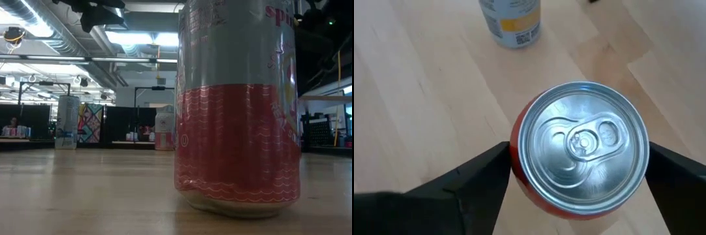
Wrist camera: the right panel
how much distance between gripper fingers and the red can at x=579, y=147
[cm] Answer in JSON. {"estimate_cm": 2.4}
